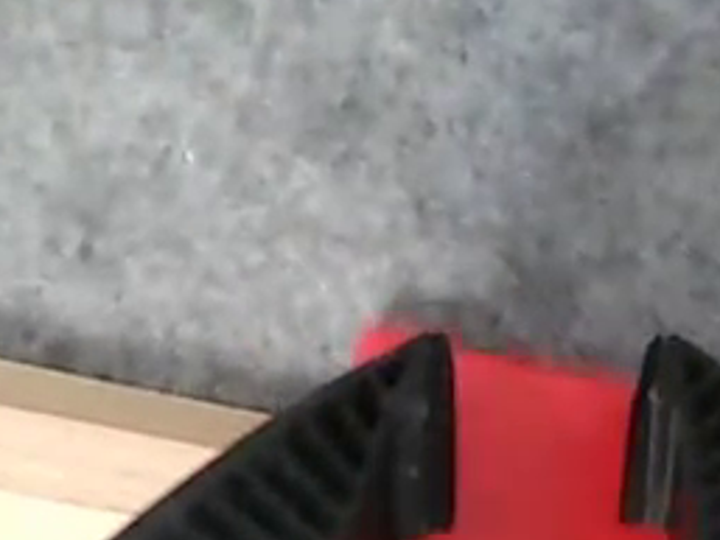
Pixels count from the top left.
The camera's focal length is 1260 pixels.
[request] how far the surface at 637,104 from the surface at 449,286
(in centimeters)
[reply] It's about 2.8cm.
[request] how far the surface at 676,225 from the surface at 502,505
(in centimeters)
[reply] It's about 3.3cm.
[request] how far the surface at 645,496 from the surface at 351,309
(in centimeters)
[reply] It's about 3.7cm.
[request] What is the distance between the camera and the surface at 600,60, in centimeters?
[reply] It's 12.0cm away.
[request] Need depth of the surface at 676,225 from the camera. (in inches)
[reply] 5.0in, roughly.
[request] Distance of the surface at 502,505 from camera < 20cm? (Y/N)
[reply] Y.
